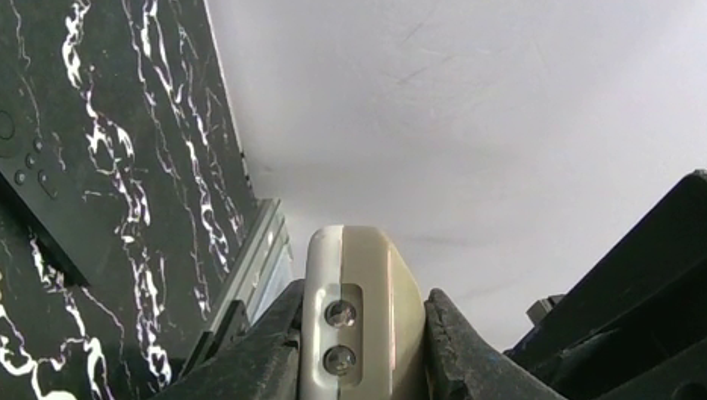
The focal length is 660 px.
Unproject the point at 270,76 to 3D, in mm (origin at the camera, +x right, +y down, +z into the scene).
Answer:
(-93, -139, 747)

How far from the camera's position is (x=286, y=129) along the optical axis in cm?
77.8

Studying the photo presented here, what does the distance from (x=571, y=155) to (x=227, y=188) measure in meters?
0.384

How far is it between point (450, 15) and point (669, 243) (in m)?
0.535

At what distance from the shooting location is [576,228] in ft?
2.586

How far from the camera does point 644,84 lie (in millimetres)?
685

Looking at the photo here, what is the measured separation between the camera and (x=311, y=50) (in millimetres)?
724

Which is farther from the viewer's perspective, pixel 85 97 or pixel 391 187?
pixel 391 187

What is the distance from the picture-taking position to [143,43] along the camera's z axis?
510 mm

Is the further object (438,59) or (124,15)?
(438,59)

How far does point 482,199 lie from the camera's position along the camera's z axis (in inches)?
30.98

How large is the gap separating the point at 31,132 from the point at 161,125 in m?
0.172

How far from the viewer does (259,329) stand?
11.2cm

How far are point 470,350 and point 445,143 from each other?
0.668m

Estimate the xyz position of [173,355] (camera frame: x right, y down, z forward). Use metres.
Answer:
(-0.144, 0.125, 0.529)

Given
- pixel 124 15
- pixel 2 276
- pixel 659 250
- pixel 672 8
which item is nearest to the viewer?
pixel 659 250

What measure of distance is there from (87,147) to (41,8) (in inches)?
3.46

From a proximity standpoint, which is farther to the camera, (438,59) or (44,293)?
(438,59)

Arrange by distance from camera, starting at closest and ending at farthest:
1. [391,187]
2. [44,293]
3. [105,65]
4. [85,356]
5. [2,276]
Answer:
[2,276], [44,293], [85,356], [105,65], [391,187]

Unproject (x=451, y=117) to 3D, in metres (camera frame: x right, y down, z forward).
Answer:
(0.112, -0.093, 0.738)

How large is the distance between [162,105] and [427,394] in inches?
18.71

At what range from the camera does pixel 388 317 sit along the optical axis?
0.106 metres

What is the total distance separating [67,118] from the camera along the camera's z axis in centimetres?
40.8
